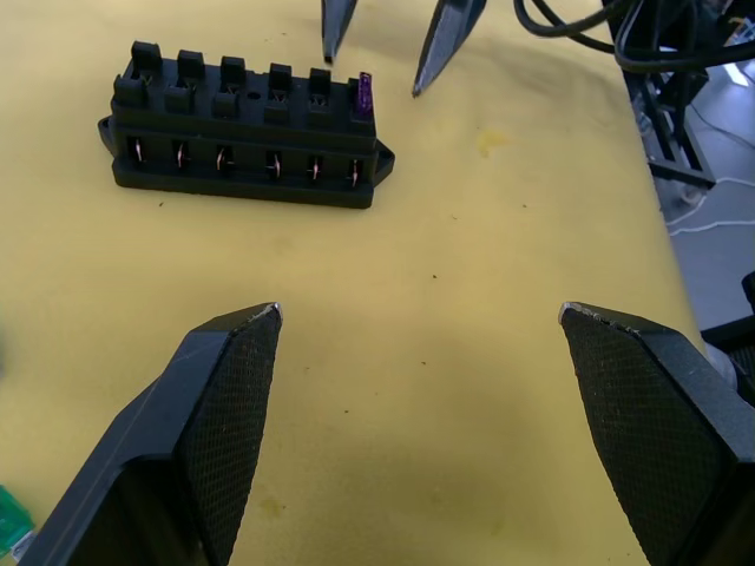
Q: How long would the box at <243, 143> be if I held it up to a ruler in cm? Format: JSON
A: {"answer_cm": 8.5}
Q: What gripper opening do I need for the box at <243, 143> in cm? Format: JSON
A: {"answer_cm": 4.6}
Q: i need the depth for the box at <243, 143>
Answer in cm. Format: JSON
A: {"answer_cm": 15.6}
